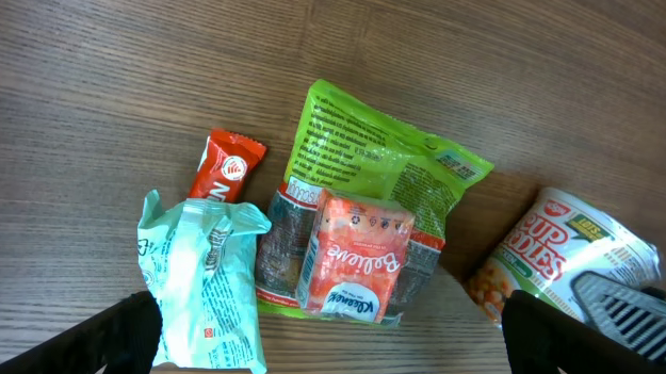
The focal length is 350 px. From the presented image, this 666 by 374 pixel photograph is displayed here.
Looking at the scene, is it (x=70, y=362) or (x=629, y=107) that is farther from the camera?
(x=629, y=107)

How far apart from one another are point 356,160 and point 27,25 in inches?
7.23

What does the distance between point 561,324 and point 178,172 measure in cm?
20.4

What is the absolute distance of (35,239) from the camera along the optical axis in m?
0.200

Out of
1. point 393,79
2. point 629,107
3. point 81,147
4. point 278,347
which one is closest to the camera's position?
point 81,147

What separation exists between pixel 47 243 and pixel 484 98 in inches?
12.03

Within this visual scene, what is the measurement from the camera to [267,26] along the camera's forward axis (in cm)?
20.5

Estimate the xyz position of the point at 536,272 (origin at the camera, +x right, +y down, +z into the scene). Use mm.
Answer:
(144, 60, 243)

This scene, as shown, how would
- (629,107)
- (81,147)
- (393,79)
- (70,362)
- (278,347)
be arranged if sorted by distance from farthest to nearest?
(629,107)
(278,347)
(393,79)
(81,147)
(70,362)

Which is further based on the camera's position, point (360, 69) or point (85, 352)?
point (360, 69)

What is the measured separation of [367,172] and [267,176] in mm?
66

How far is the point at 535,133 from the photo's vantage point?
0.927 feet

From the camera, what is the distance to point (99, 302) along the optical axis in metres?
0.220

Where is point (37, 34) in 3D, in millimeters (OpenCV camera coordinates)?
(-151, -78, 176)

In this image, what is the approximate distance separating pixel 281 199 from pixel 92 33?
5.30 inches

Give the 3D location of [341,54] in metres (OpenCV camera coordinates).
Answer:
(0.005, -0.085, 0.221)

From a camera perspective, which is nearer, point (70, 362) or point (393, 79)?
point (70, 362)

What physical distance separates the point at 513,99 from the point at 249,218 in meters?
0.219

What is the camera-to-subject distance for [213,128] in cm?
21.1

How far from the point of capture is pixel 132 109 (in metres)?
0.196

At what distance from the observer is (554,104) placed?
28.0 centimetres

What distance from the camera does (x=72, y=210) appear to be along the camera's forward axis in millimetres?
202

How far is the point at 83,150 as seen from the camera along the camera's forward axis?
19.5 centimetres
